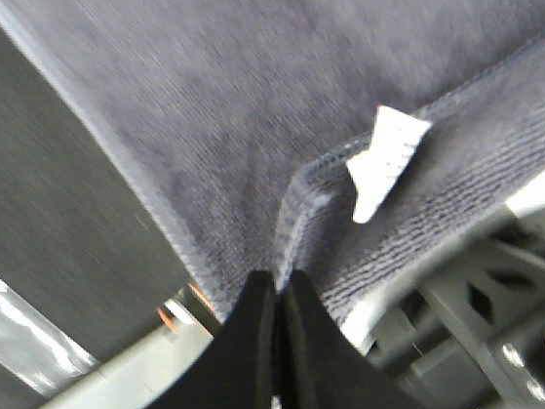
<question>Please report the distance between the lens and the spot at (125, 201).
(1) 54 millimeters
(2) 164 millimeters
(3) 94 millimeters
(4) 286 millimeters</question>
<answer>(4) 286 millimeters</answer>
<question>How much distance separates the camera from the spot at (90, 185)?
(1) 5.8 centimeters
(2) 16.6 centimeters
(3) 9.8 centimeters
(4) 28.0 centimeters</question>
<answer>(4) 28.0 centimeters</answer>
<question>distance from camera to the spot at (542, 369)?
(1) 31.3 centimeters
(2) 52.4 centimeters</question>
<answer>(1) 31.3 centimeters</answer>
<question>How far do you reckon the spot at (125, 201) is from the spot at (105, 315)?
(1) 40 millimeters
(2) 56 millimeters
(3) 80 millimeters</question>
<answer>(3) 80 millimeters</answer>
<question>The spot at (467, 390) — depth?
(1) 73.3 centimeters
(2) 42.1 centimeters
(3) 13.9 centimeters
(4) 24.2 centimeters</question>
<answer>(2) 42.1 centimeters</answer>
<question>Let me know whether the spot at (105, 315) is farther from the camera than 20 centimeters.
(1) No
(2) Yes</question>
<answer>(2) Yes</answer>
